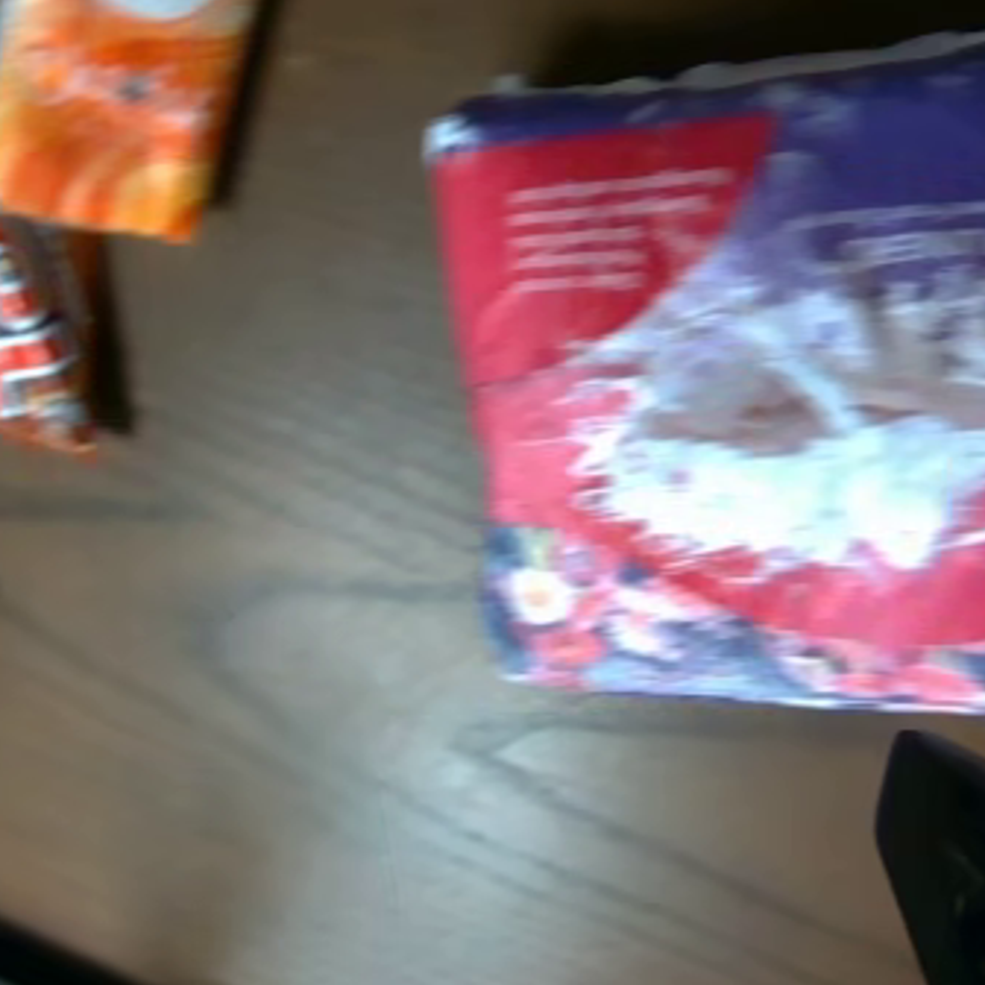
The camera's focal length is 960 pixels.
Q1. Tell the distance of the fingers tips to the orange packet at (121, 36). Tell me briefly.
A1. Close to 18.4 cm.

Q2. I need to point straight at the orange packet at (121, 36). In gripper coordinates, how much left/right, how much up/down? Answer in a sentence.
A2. It's 5.6 cm left and 7.5 cm up.

